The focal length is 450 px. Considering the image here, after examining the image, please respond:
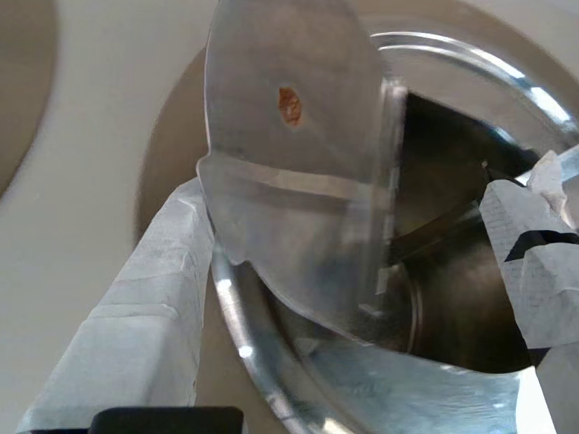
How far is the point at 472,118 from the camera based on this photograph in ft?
0.79

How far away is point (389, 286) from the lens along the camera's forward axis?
21.3cm

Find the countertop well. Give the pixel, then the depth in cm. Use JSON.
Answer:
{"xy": [460, 163], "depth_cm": 23.9}

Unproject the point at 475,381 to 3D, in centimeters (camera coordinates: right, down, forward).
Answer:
(7.6, 6.7, 18.2)

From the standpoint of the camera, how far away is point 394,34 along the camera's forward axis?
241 mm

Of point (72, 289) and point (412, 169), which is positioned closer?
point (72, 289)

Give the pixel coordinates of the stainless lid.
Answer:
[293, 57]

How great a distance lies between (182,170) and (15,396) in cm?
9.8

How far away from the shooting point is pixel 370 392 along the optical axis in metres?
0.18

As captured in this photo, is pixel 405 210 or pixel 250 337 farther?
pixel 405 210

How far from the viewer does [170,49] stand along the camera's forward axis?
0.683 ft

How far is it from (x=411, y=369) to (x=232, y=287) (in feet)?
0.26

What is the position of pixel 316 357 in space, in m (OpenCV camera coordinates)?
(0.011, 0.054, 0.176)

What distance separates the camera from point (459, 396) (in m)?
0.18

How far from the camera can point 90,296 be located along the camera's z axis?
0.552ft

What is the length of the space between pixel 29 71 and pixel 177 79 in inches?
2.28

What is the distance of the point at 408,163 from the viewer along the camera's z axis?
0.23m

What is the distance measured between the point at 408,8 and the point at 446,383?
203 mm
